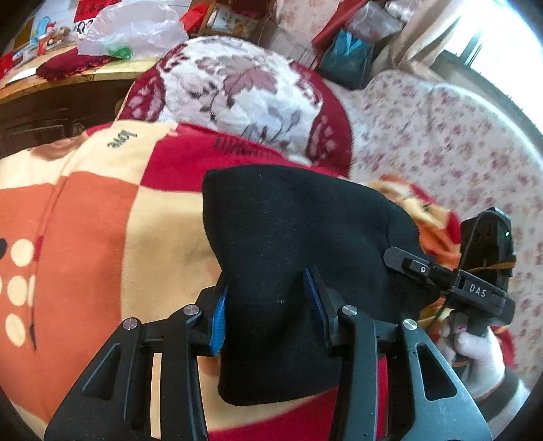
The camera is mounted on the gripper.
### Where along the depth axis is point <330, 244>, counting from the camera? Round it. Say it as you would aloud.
five inches

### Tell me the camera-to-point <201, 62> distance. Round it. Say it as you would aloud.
twelve inches

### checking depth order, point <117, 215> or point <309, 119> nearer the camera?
point <117, 215>

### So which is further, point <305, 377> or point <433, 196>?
point <433, 196>

